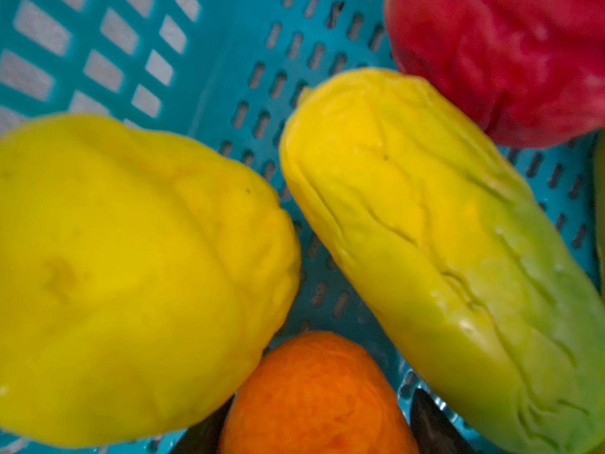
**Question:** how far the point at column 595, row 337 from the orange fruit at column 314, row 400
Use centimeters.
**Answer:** 6.9cm

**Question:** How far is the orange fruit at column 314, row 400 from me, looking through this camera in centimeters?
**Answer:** 6.6cm

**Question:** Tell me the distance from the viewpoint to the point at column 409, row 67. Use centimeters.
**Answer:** 7.9cm

